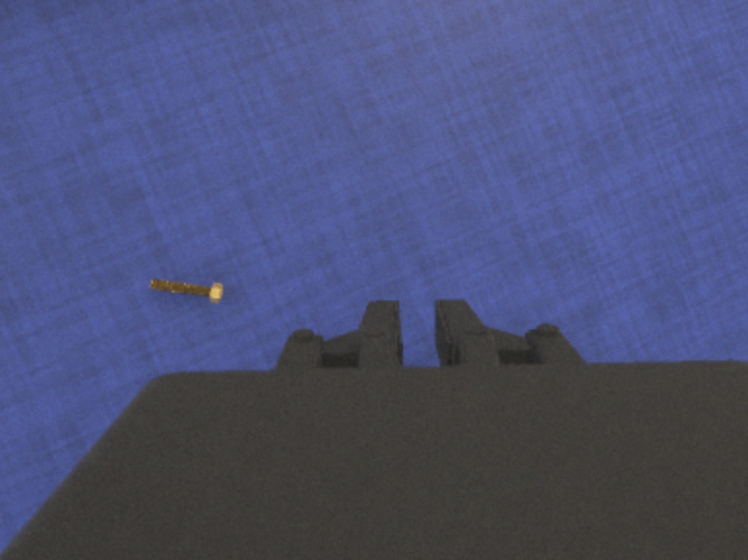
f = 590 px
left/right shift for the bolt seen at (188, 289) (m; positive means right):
-0.06
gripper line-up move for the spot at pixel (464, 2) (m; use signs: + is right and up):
[0.02, 0.09]
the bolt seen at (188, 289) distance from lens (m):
0.16
